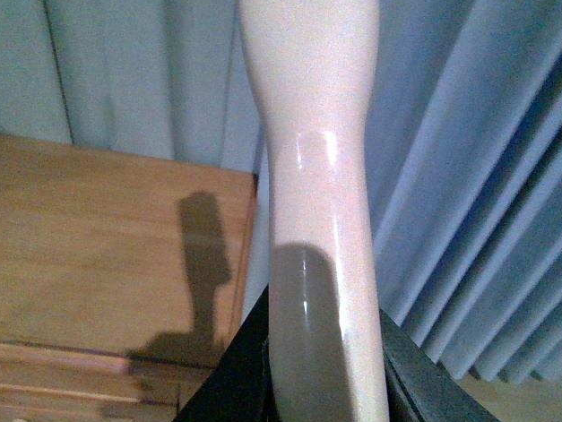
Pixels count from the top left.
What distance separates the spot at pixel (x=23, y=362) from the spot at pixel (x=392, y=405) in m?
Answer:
0.415 metres
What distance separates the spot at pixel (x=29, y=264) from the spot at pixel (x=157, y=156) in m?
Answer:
0.314 metres
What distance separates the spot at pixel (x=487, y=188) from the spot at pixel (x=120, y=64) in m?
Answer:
0.687 metres
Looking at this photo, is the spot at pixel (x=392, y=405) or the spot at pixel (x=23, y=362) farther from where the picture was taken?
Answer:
the spot at pixel (x=23, y=362)
